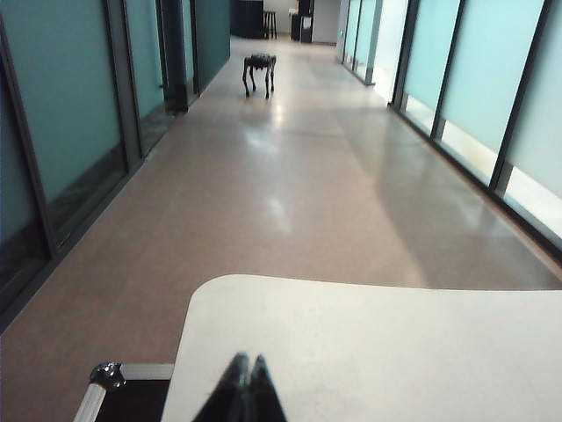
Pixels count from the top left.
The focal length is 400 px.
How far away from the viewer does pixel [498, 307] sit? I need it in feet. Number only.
1.4
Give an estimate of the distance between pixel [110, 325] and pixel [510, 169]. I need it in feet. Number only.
7.4
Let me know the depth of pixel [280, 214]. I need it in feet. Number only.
7.1
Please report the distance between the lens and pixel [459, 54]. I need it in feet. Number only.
9.6
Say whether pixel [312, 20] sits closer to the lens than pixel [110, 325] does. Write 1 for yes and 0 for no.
0
